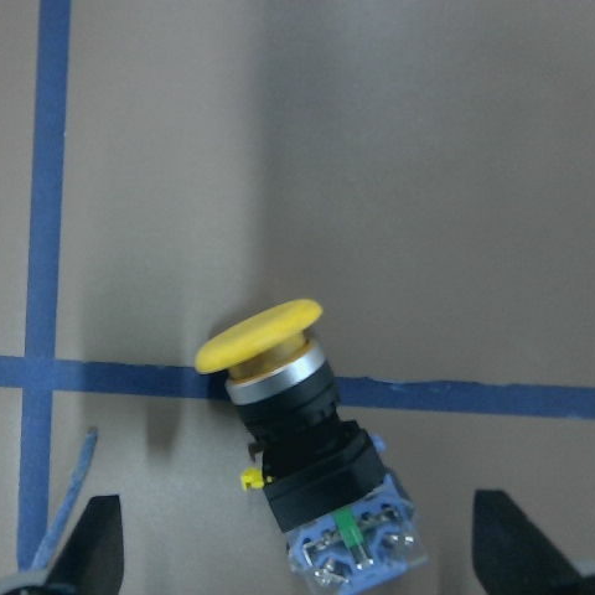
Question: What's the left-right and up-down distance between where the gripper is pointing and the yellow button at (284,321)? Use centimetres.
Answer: 0.2 centimeters left and 5.2 centimeters up, then it's aligned.

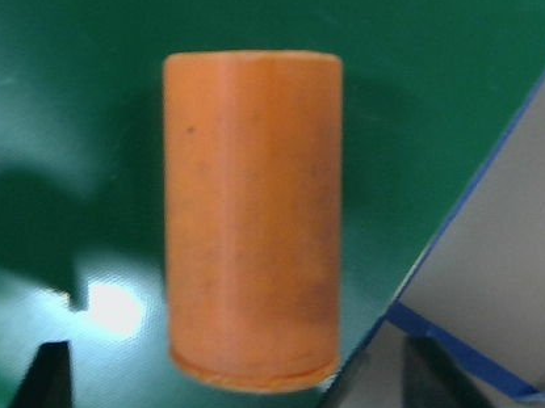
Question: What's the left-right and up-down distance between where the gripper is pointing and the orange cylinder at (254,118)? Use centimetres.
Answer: 0.4 centimeters right and 6.4 centimeters up, then it's aligned.

